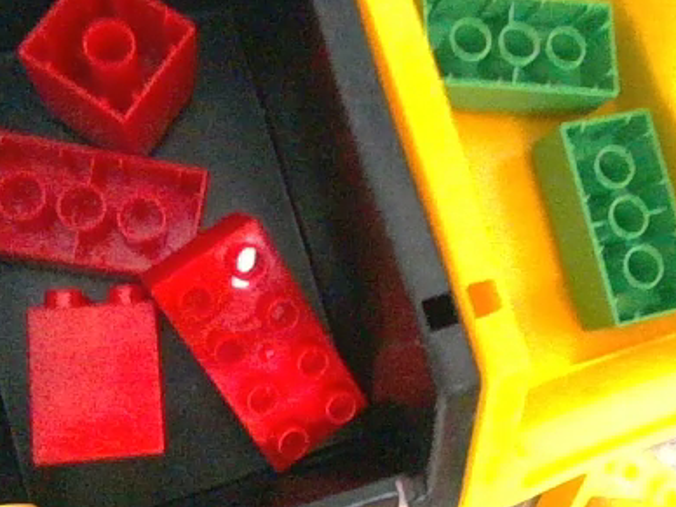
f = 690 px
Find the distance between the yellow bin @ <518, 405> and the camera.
14.9 centimeters
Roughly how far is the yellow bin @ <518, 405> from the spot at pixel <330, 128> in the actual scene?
7.4 centimeters
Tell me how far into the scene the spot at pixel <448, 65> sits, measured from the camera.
21.8 centimeters
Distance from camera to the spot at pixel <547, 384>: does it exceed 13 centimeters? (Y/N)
Y
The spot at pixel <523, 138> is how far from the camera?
23.6 centimeters
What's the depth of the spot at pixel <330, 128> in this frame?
15.8 centimeters
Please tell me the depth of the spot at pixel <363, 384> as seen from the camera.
19.3 centimeters
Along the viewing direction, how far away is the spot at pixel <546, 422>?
17.5 centimeters
